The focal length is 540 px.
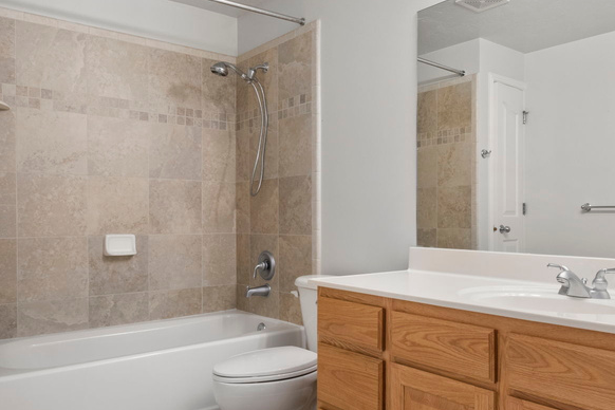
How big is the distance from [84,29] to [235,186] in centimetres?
120

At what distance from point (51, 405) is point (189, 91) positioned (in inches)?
75.7

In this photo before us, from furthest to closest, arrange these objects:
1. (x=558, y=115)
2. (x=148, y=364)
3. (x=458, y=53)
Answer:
(x=148, y=364)
(x=458, y=53)
(x=558, y=115)

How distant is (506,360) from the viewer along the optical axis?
49.6 inches

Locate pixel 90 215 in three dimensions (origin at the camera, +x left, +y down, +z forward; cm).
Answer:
(116, 6, 303)

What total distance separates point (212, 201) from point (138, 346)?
961 millimetres

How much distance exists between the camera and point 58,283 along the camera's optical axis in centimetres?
293

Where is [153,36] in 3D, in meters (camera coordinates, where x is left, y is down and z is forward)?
(0.88, -0.97, 3.26)

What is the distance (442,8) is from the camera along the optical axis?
2.12m

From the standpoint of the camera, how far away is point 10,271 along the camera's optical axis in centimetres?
281

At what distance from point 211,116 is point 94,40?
0.76m

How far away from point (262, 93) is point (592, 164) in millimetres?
2058

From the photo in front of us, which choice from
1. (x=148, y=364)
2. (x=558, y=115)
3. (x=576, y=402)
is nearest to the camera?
(x=576, y=402)

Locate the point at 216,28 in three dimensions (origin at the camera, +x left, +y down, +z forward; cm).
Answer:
(56, -110, 347)

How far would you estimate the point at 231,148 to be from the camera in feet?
11.6

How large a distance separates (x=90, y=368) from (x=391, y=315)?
4.54ft

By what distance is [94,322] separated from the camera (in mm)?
3018

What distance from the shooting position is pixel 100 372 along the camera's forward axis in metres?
2.31

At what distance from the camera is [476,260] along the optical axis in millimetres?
1953

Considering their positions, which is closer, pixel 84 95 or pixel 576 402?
pixel 576 402

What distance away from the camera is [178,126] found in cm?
333

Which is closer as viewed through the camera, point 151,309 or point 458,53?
point 458,53

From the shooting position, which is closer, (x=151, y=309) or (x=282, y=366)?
(x=282, y=366)
